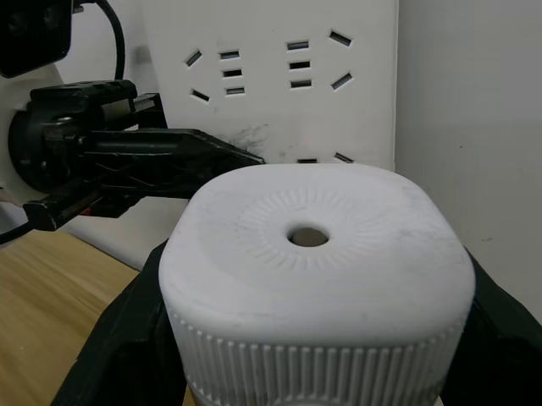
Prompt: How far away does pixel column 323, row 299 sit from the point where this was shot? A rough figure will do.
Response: Close to 6 centimeters.

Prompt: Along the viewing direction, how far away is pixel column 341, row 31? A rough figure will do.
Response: Estimated at 11 centimeters.

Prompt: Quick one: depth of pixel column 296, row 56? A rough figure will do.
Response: It's roughly 11 centimeters from the lens.

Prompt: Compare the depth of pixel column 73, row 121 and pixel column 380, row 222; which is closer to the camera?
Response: Pixel column 380, row 222 is nearer.

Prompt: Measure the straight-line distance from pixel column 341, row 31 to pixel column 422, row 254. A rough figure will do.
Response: I get 8 centimeters.

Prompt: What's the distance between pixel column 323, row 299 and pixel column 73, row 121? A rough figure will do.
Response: ~12 centimeters

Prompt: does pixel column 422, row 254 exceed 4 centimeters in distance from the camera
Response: yes

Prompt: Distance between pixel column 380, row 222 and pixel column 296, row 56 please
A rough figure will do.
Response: About 7 centimeters apart.

